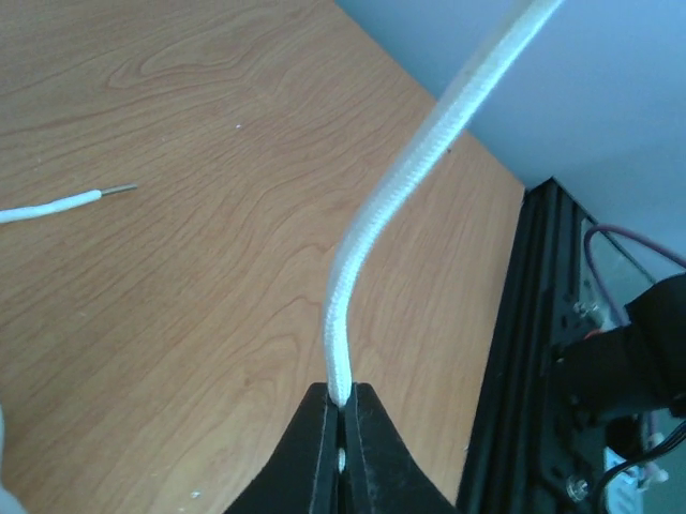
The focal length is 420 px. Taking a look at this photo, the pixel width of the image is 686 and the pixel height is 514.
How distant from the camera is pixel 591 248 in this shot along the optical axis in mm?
524

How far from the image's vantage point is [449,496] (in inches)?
9.53

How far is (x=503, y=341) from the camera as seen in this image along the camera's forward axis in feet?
1.140

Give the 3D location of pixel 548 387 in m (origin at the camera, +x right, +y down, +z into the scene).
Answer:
(0.164, 0.100, 0.326)

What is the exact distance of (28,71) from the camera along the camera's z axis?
228 mm

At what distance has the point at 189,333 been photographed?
0.679 ft

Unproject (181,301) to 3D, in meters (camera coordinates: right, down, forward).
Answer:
(-0.080, 0.022, 0.213)

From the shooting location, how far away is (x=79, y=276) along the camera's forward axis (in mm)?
192

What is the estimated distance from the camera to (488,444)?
11.26 inches

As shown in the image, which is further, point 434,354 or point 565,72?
point 565,72

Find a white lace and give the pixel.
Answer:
(370, 225)

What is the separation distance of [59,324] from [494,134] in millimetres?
544

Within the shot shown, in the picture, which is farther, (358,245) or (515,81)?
(515,81)

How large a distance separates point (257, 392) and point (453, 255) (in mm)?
217

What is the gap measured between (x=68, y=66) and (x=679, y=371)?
1.352 feet

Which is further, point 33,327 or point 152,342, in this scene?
point 152,342

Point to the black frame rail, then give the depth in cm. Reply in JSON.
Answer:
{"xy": [525, 321], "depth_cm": 37.4}

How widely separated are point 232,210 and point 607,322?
41.6cm

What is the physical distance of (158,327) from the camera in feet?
0.656
